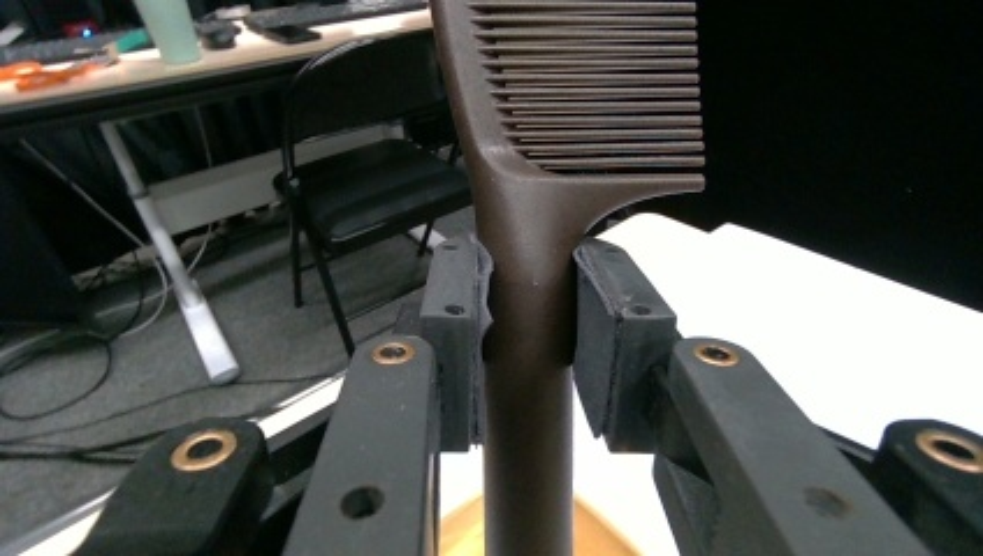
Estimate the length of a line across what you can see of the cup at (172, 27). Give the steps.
True span ≈ 6.4 cm
Opposite edges: (151, 34), (191, 23)
Span in the image = √((191 - 151)² + (34 - 23)²) = 41 px
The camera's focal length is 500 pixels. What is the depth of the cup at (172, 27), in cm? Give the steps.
Distance from the camera = focal length · true span / span in the image = 500 · 6.4 / 41 = 78.0 cm
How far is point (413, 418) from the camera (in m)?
0.061
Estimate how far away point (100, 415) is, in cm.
116.2
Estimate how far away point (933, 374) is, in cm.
35.8
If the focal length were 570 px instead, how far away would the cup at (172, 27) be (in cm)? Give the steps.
Distance from the camera = focal length · true span / span in the image = 570 · 6.4 / 41 = 89.0 cm
